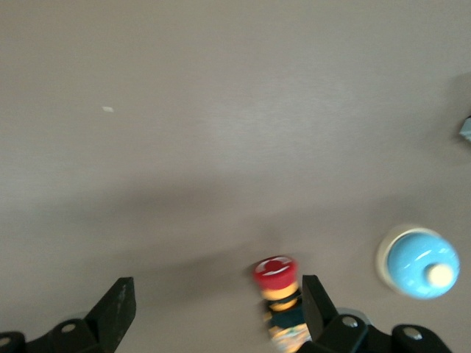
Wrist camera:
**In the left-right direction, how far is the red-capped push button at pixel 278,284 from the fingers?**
Right by 0.046 m

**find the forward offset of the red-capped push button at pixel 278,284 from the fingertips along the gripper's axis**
About 0.070 m

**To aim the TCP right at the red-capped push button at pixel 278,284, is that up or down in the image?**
Down

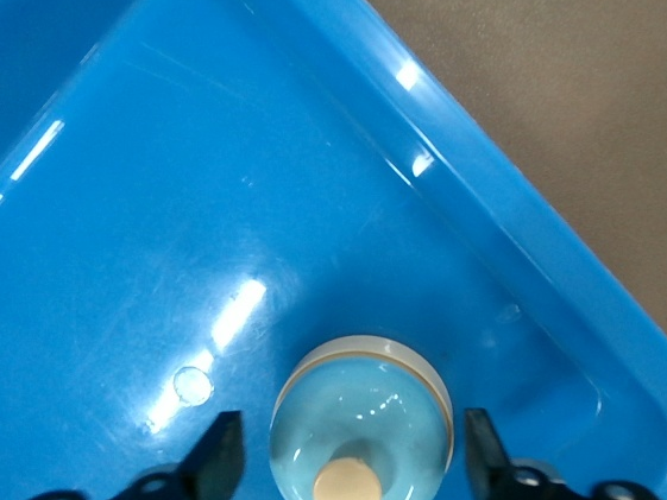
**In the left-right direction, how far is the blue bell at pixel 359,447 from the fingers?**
Right by 0.004 m

